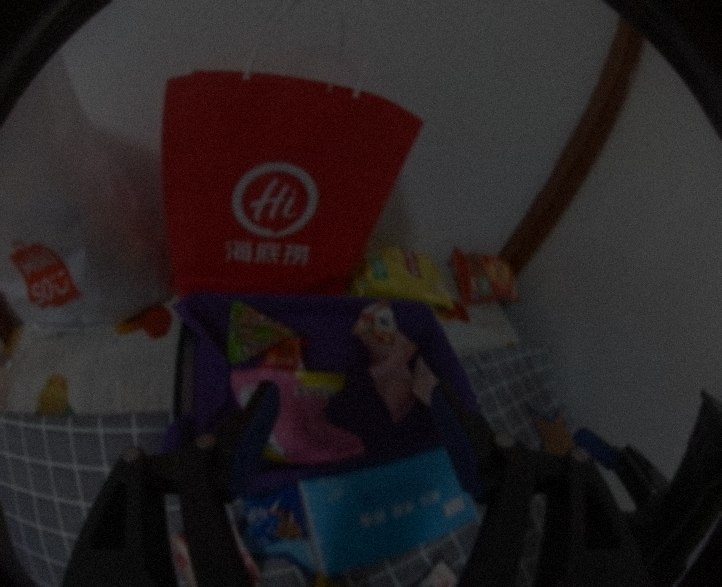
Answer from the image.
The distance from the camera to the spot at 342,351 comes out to 344 mm.
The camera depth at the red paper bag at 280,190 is 237 mm.
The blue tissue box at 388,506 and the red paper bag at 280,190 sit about 296 mm from each other.
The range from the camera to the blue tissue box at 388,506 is 189 mm.
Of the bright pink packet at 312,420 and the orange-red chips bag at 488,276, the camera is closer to the bright pink packet.
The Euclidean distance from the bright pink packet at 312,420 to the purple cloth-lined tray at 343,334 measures 153 mm.
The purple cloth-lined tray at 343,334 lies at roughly 359 mm from the camera.
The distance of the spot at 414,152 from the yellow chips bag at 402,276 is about 201 mm.
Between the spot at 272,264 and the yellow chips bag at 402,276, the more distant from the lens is the yellow chips bag at 402,276.
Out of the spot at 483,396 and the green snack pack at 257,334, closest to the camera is the green snack pack at 257,334.
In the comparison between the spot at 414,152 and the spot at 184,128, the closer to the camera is the spot at 184,128.
